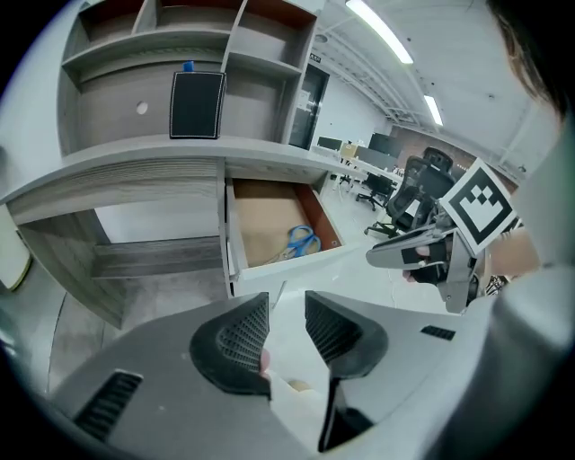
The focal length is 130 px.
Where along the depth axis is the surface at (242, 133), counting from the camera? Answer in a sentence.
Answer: The camera is 46.4 centimetres from the surface at (242, 133).
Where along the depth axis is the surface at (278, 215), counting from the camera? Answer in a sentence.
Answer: The camera is 29.2 centimetres from the surface at (278, 215).
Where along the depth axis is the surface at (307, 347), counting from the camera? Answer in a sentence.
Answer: The camera is 53.6 centimetres from the surface at (307, 347).
